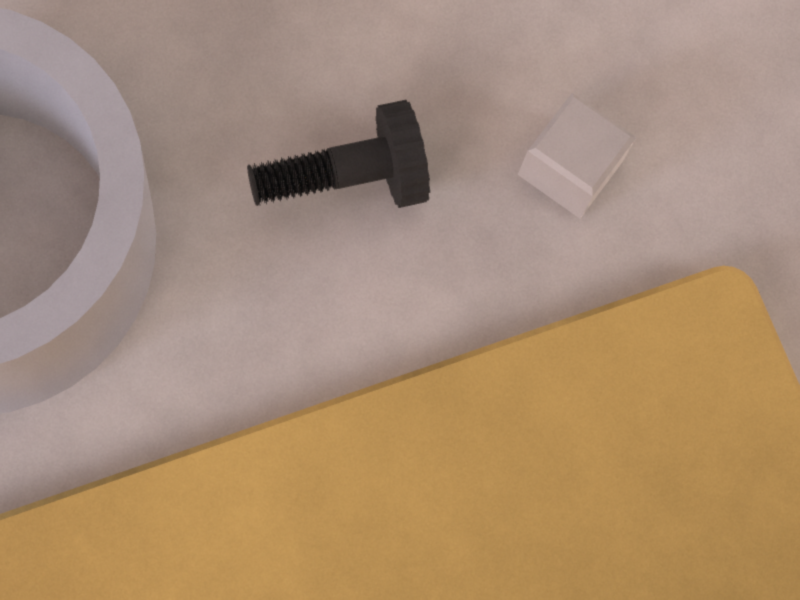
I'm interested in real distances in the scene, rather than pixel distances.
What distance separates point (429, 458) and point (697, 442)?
0.072 meters

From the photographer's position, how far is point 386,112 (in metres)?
0.453

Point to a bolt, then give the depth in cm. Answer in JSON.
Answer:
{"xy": [355, 163], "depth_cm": 45.3}

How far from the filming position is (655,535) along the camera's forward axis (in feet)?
1.442

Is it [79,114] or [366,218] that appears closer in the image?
[79,114]

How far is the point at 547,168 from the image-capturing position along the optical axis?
45.9 cm

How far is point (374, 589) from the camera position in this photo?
43.0 centimetres

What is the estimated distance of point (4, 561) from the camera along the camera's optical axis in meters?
0.425

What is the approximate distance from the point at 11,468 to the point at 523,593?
0.139 meters

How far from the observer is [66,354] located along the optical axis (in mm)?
423

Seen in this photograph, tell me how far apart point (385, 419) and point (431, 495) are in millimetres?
23

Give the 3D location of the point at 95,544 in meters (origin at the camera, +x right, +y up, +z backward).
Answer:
(-0.078, -0.062, -0.428)

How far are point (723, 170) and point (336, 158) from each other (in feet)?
0.375

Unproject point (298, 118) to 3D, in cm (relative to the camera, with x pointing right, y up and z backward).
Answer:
(-2.9, 5.2, -47.7)

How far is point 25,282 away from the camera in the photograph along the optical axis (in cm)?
45.8

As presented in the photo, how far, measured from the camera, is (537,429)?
0.445 metres

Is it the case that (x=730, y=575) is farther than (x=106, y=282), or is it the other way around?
(x=730, y=575)
